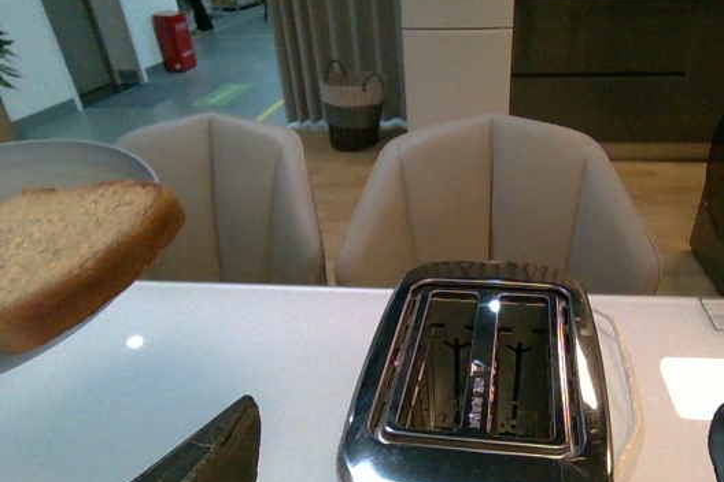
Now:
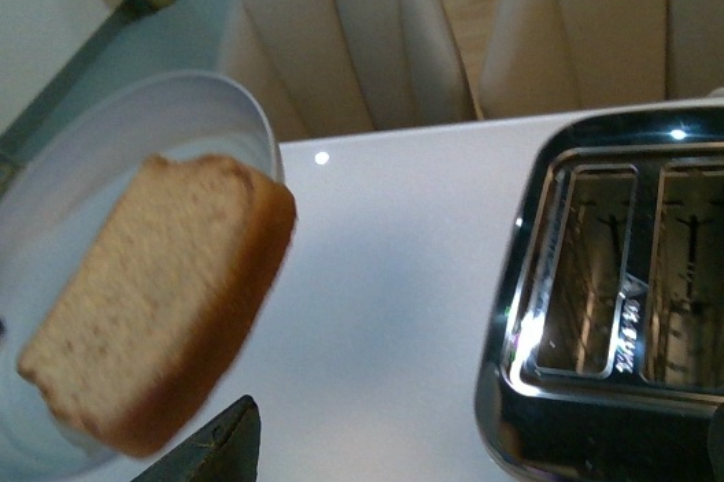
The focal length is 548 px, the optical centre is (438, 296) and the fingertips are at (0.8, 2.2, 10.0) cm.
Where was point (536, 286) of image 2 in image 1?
[398, 370]
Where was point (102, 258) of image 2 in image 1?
out of view
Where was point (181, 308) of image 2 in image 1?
[89, 247]
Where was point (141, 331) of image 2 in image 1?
[37, 264]
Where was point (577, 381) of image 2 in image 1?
[434, 435]
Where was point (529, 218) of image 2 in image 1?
[393, 321]
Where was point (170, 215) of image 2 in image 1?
[64, 212]
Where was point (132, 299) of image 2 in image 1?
[22, 254]
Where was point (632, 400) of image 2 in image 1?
[480, 447]
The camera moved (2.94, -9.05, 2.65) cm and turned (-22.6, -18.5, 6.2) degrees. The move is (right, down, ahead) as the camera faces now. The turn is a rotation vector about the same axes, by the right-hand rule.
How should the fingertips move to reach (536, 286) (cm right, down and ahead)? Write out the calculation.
In image 1: (398, 370)
Lens distortion: small
Corrected for the turn = (398, 370) rotated by (22.6, 18.5, -6.2) degrees = (578, 141)
Disparity in y = 141 - 286 = -145 px
Pixels from centre = 141 - 296 = -155 px
Depth = (focal length * move down - pixels from centre * move ahead) / disparity = (548 * (-9.05) - (-155) * 2.65) / (-145) = (-4959.4 - (-410.75)) / (-145) = -4548.65 / (-145) = 31.4 cm
Right of the camera = (x - centre x) * depth / focal length = (536 - 438) * 31.4 / 548 = 5.6 cm
Down from the camera = (y - centre y) * depth / focal length = (286 - 296) * 31.4 / 548 = -0.6 cm
Offset = (right, down, depth) - fingertips = (5.6, -0.6, 31.4) - (0.8, 2.2, 10.0) = (4.8, -2.8, 21.4) cm
Would closing now pinch that exact spot? no
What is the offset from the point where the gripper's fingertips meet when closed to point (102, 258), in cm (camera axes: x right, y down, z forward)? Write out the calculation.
In image 1: out of view, so can't triangulate
Estimated depth ~ 23.9 cm
Right of the camera ~ -14.9 cm
Down from the camera ~ -1.7 cm
Offset = (right, down, depth) - fingertips = (-14.9, -1.7, 23.9) - (0.8, 2.2, 10.0) = (-15.7, -3.9, 13.9) cm
Would closing now pinch that exact spot? no
